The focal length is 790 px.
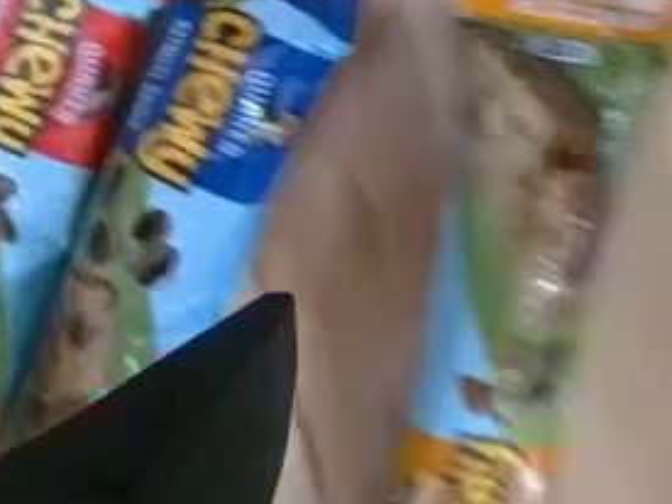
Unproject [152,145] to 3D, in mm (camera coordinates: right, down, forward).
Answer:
(-33, -20, 148)

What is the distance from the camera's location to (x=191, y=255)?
5.97 inches

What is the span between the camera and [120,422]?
0.072m

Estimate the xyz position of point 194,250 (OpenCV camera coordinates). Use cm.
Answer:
(-2.6, -0.1, 15.1)

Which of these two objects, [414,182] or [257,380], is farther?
[414,182]

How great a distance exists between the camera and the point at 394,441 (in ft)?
0.551

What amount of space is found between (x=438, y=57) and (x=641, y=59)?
1.57 inches

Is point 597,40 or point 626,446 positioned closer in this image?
point 597,40

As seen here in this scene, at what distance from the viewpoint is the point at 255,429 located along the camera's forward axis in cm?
8.9

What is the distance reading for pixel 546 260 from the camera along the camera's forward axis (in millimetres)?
138

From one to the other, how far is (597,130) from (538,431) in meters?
0.055

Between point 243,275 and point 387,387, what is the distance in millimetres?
38

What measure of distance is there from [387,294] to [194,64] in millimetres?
59

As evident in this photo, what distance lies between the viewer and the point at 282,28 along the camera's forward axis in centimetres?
14.3

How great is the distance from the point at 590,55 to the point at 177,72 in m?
0.074

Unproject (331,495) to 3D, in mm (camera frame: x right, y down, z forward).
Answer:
(0, 51, 173)

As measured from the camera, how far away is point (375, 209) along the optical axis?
162 millimetres

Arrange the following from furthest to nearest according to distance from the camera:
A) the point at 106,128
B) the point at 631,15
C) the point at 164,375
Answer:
the point at 106,128 > the point at 631,15 > the point at 164,375

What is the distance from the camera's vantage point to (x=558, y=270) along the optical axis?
139 millimetres

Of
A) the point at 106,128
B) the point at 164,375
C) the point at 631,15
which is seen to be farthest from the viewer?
the point at 106,128

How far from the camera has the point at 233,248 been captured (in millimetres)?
153

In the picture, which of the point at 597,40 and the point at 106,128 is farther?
the point at 106,128
